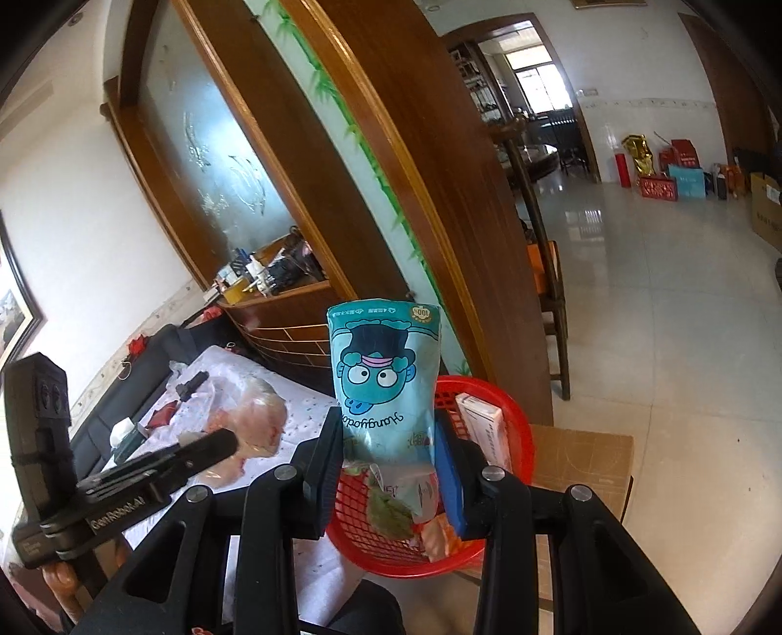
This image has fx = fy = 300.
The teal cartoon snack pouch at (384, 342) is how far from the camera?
11.4 centimetres
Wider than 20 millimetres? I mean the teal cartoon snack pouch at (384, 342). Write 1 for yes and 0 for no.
1
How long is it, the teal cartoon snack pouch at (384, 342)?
6.4 centimetres
